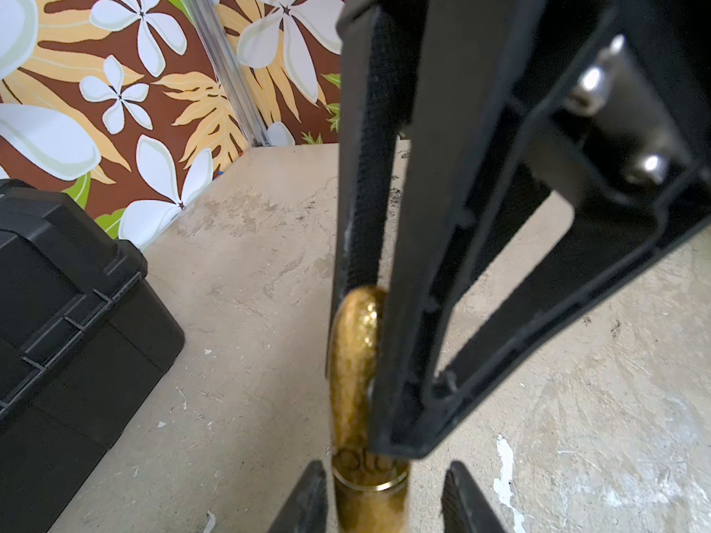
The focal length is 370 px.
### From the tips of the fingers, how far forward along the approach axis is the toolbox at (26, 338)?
14.2 centimeters

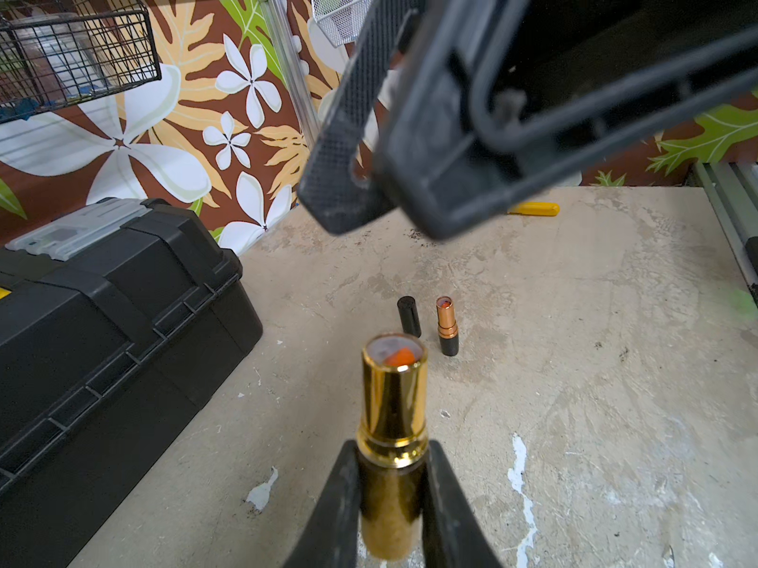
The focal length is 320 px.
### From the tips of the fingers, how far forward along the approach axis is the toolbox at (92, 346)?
14.1 centimeters

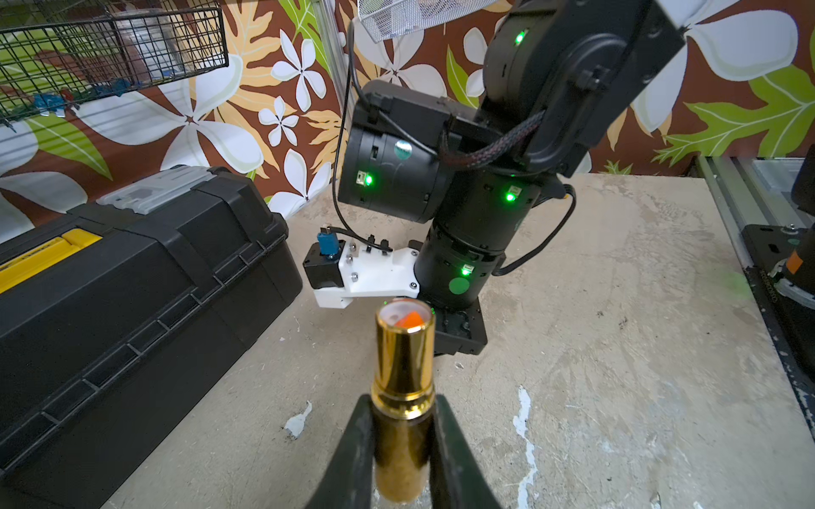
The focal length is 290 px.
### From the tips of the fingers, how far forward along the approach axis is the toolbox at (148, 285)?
15.6 centimeters

